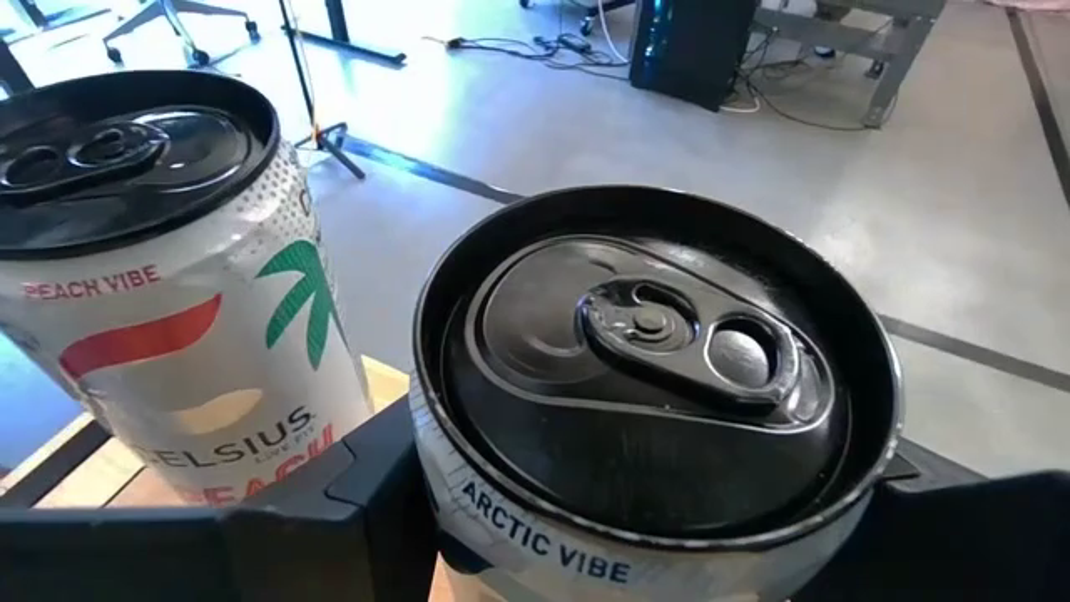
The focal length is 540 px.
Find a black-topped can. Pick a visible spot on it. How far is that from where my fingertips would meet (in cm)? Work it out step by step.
Where the fingertips would meet: pixel (589, 400), depth: about 11.0 cm
Black-topped can: pixel (659, 415), depth: about 6.6 cm
Forward = object depth - fingertip depth = 6.6 - 11.0 = -4.4 cm
Right of the fingertips: about 0.5 cm
Down from the fingertips: about -0.6 cm
Distance = sqrt(forward^2 + right^2 + down^2) = sqrt((-4.4)^2 + 0.5^2 + (-0.6)^2) = 4.5 cm
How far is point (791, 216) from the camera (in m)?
2.000
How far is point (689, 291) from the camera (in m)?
0.078
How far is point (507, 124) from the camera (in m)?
2.358
